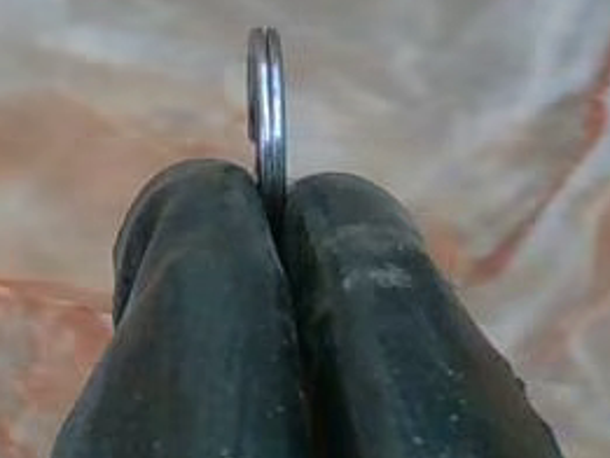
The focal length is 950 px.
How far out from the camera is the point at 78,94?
30.6 cm

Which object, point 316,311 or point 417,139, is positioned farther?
point 417,139

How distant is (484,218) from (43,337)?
0.575 feet

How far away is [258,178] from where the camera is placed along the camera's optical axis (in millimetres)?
96

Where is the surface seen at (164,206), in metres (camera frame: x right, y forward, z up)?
(-0.013, 0.085, 0.002)

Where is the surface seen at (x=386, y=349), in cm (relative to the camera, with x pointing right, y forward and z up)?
(0.5, 6.6, -0.8)

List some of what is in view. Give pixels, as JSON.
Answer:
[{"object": "thin metal key ring", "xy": [267, 113]}]

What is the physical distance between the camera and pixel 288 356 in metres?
0.066

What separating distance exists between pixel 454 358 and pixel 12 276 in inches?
11.86

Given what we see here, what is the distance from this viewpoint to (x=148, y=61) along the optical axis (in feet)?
0.995

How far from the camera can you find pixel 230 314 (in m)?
0.066

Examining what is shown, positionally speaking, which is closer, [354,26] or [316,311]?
[316,311]

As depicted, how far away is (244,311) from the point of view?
0.220ft

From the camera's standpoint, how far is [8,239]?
333 millimetres

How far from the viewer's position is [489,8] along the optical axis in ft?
1.033

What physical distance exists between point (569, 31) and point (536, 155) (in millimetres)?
47
